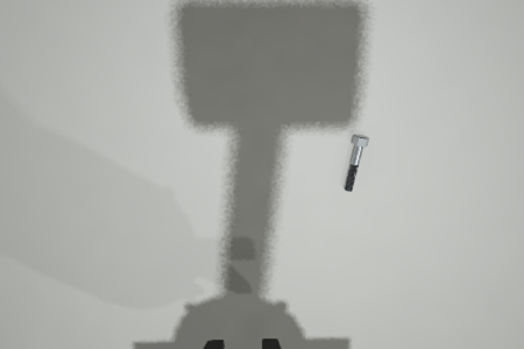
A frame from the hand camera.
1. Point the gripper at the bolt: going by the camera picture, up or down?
Up.
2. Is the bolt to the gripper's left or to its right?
Right.
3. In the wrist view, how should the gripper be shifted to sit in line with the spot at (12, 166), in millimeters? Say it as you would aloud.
Eighty-three millimetres left, fifty-nine millimetres up.
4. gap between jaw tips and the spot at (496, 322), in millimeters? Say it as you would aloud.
One hundred eight millimetres.
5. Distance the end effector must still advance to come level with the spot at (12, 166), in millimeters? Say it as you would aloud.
Twenty-six millimetres.
